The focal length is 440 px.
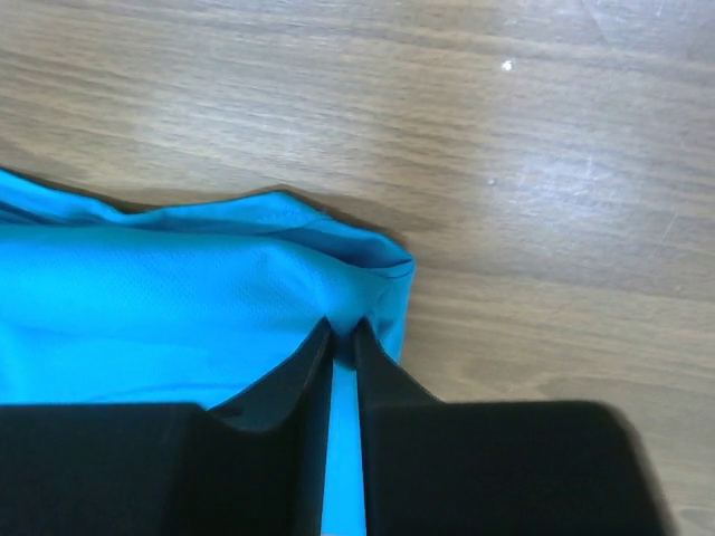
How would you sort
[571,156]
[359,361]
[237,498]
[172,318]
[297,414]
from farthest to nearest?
[172,318], [571,156], [359,361], [297,414], [237,498]

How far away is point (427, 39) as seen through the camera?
0.393ft

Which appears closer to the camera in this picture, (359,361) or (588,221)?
(359,361)

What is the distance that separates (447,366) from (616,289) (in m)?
0.073

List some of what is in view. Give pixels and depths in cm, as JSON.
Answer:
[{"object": "teal cloth", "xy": [201, 313], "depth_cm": 15.7}]

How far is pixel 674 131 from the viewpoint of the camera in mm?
123

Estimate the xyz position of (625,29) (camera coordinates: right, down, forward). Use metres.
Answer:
(0.068, -0.062, 0.111)

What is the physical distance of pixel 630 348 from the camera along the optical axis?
16.8 cm

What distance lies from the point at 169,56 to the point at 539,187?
0.122 meters

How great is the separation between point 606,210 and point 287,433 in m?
0.123

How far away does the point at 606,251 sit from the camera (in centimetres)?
14.7

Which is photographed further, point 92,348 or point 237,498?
point 92,348

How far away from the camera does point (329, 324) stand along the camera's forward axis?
14.2 centimetres

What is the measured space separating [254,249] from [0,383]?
0.483ft

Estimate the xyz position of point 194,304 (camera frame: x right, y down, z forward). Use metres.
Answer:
(-0.059, 0.012, 0.155)

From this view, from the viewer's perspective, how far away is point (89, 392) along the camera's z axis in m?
0.198

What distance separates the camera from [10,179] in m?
0.167

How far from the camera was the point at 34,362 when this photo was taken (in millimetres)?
189
